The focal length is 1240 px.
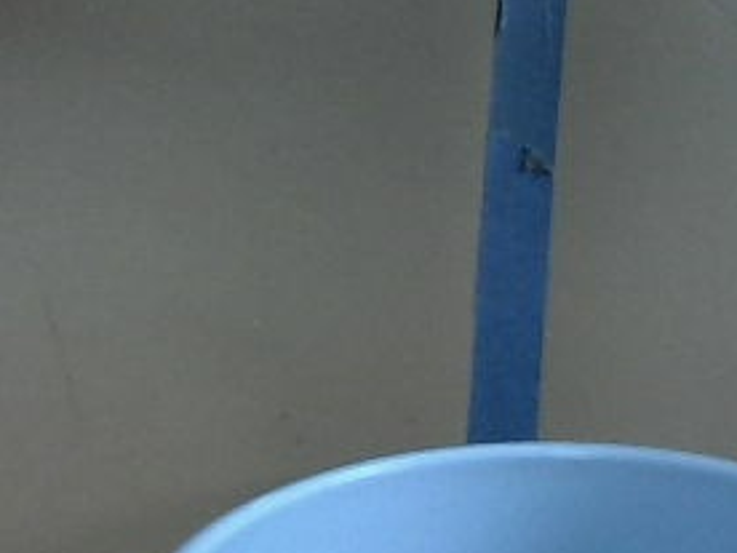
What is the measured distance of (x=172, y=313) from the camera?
17.1cm

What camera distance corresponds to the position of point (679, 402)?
0.178 meters

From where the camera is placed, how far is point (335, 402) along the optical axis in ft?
0.568

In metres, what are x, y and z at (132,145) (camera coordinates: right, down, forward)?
(-0.032, -0.018, 0.171)

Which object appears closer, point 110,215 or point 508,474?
point 508,474

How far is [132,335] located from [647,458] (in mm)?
71

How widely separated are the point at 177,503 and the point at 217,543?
0.85 inches

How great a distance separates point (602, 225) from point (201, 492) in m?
0.067

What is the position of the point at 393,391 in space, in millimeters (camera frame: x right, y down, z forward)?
(4, 16, 174)

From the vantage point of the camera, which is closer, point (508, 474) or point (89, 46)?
point (508, 474)

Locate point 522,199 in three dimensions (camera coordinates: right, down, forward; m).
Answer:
(0.022, -0.011, 0.176)

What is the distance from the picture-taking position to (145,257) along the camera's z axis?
171 mm

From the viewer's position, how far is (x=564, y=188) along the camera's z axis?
0.580 feet

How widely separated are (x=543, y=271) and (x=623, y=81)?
0.099 ft

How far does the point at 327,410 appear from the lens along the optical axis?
17.3 cm

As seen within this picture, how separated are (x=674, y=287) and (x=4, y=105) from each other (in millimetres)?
97

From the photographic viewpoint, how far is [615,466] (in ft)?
0.476

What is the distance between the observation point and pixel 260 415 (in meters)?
0.172

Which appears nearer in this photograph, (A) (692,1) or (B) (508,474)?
(B) (508,474)

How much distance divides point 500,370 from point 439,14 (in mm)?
51

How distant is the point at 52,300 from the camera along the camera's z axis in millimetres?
170
